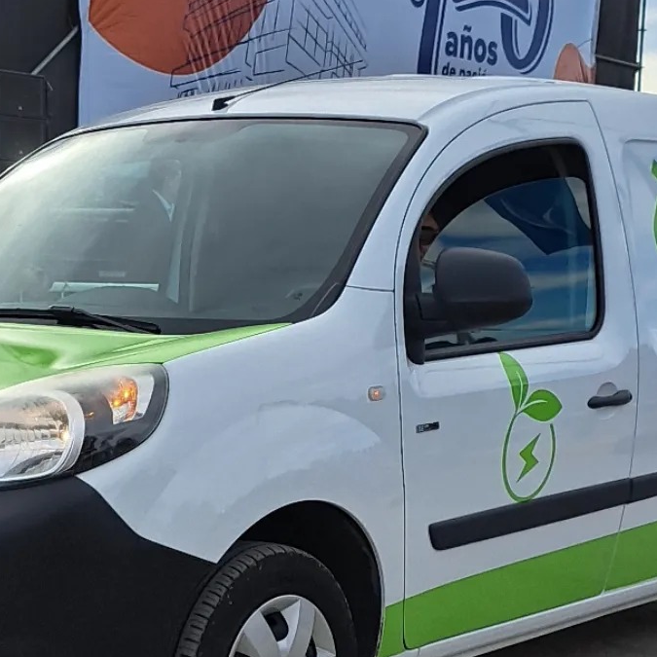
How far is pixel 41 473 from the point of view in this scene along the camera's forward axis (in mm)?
3368

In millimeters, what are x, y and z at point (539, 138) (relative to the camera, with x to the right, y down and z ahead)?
(592, -534, 4758)

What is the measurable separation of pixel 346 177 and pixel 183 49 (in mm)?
11771

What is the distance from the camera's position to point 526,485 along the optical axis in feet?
14.6

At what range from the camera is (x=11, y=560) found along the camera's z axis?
130 inches

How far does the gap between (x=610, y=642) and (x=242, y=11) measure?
1152 cm

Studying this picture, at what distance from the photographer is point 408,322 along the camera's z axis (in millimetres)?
4114

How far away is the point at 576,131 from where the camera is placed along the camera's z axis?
4903 mm

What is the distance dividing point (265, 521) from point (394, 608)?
466mm

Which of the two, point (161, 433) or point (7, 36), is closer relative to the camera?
point (161, 433)

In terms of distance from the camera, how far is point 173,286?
13.6ft

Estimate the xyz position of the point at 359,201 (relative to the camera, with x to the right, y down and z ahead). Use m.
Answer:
(0.08, -0.32, 4.21)

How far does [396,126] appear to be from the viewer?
4439 mm

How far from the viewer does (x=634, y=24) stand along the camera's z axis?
82.3 ft

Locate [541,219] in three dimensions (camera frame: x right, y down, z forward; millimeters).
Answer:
(593, -305, 4729)

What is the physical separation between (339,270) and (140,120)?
120cm

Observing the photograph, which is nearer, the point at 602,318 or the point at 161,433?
the point at 161,433

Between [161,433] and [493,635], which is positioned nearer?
[161,433]

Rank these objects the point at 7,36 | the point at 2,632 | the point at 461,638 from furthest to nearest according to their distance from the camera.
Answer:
the point at 7,36, the point at 461,638, the point at 2,632

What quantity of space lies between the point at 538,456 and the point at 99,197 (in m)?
1.40

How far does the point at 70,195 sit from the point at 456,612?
5.22ft

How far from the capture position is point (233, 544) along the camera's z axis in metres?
3.61

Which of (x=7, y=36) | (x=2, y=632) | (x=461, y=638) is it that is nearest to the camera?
(x=2, y=632)
